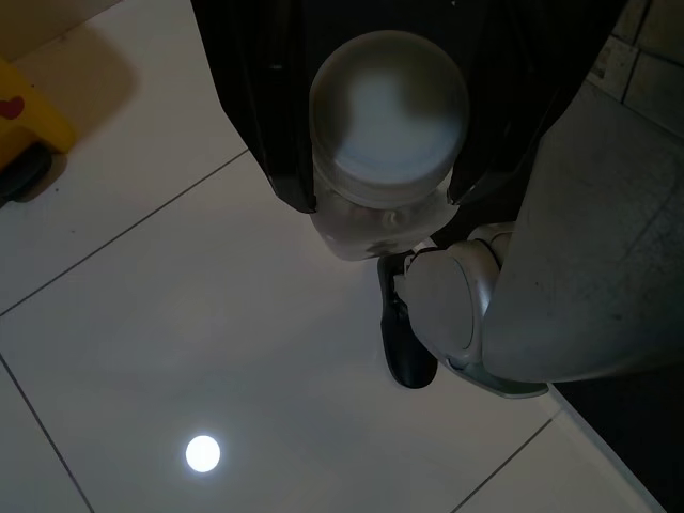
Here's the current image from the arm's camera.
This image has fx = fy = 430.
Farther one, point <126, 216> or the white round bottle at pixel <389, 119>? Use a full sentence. Between point <126, 216> and the white round bottle at pixel <389, 119>, the more distant from the lens is point <126, 216>.
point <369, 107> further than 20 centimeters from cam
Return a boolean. False
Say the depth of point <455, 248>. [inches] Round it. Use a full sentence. From the lens, point <455, 248> is about 10 inches away.
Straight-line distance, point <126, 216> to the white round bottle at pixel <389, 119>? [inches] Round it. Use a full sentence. Between point <126, 216> and the white round bottle at pixel <389, 119>, the distance is 23 inches.
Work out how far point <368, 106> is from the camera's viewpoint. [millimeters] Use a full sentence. Point <368, 106> is at a depth of 94 millimeters.
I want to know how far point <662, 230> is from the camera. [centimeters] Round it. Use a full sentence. The depth of point <662, 230> is 11 centimeters.
